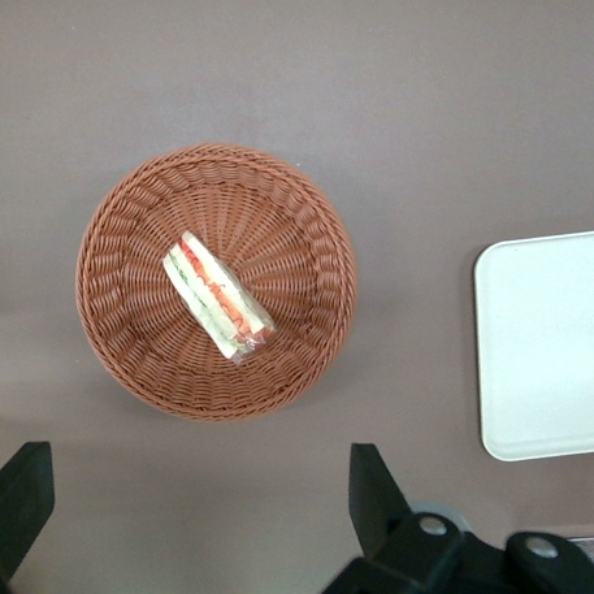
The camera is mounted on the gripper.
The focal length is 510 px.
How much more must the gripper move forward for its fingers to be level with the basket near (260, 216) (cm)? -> Approximately 40.7 cm.
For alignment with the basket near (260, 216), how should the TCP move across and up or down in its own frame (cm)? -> Right 3.4 cm, up 6.5 cm.
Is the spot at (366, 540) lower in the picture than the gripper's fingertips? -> Yes.
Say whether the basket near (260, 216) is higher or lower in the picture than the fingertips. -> Higher.
